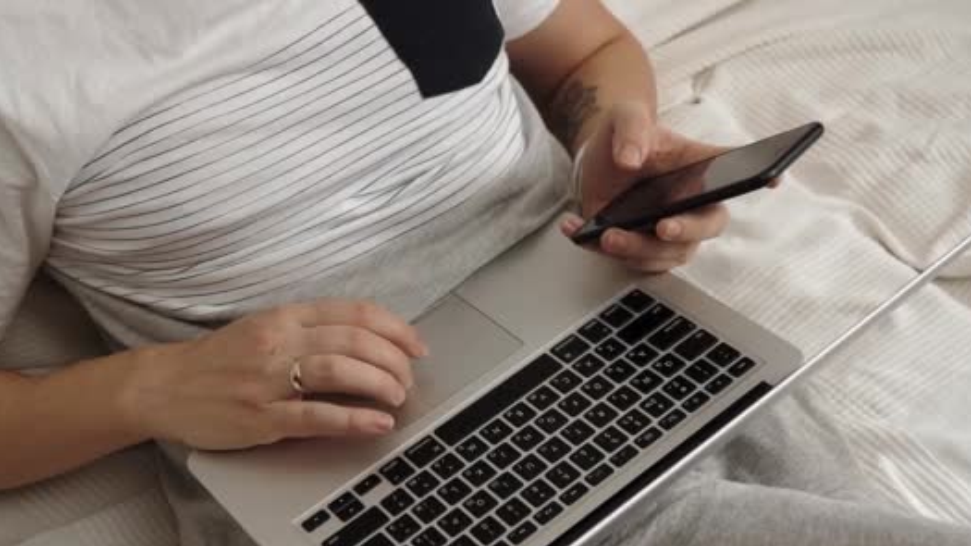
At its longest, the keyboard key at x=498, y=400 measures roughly 3 in.
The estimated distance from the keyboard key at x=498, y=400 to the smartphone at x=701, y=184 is 7 in.
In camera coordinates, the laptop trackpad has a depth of 41 in.
